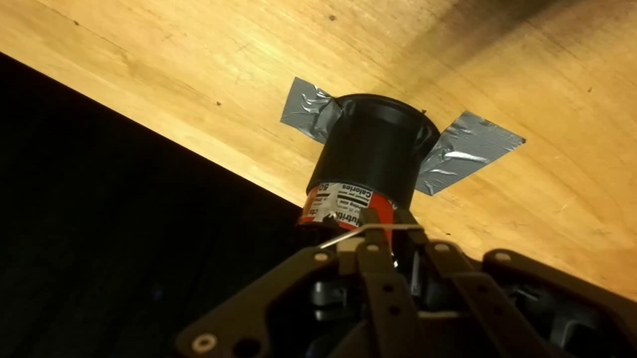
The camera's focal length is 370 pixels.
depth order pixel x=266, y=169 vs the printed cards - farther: no printed cards in this image
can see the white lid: no
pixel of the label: x=344, y=199
